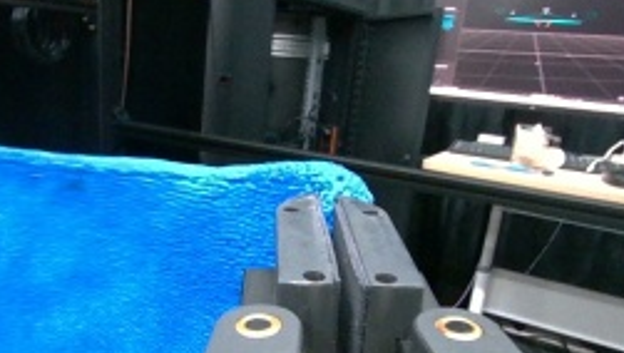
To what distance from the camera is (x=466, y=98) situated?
155.8 cm

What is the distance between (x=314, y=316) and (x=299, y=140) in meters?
2.129

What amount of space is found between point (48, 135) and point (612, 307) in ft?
5.341

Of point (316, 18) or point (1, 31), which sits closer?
point (1, 31)

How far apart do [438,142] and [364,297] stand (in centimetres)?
203.6

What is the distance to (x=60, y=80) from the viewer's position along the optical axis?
1.457m

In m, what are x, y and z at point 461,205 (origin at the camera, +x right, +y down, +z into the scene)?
(0.543, 0.108, 2.011)

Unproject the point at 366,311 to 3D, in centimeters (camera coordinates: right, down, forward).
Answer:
(0.8, 2.0, 7.8)

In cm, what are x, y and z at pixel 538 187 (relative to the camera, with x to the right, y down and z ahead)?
(43.8, 2.4, 107.6)

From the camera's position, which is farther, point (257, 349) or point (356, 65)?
point (356, 65)

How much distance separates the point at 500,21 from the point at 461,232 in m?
0.799

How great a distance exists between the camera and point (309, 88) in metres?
2.160

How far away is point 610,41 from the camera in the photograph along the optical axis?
4.753 feet

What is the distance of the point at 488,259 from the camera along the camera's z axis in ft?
5.258

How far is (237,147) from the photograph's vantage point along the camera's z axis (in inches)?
51.66

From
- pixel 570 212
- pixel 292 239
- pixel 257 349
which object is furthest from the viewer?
pixel 570 212

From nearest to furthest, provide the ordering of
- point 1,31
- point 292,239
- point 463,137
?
point 292,239 < point 1,31 < point 463,137

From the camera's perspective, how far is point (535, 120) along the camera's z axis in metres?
1.723

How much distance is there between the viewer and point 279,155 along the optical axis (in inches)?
49.51

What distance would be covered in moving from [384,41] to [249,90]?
562 mm

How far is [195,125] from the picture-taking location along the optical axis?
1.685 meters

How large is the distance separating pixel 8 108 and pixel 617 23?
1.565 metres

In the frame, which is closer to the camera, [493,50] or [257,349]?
[257,349]
